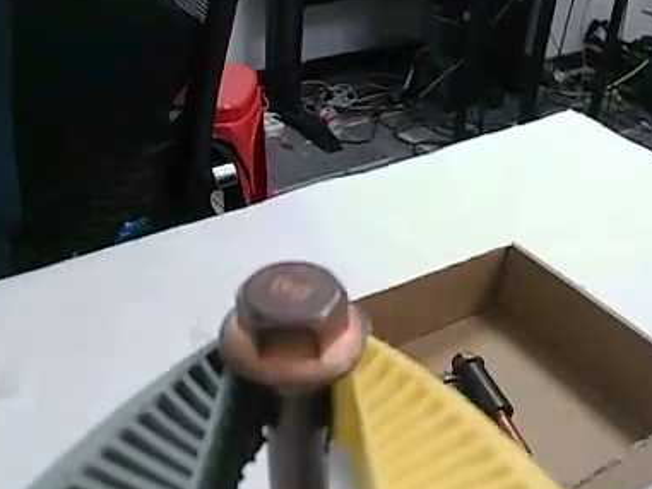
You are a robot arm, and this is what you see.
Input: Depth of pixel (82, 371) from the viewer? Reply in plain English.
Output: Looks like 0.45 metres.
Input: How far off is the copper-coloured hex-head bolt near (295, 325) from whoever took this picture? Reply in plain English.
Output: Its depth is about 0.11 metres.
Input: Kindly provide the distance between pixel (82, 371) and the copper-coloured hex-head bolt near (295, 325). Reply in plain English.
Output: Around 0.37 metres.
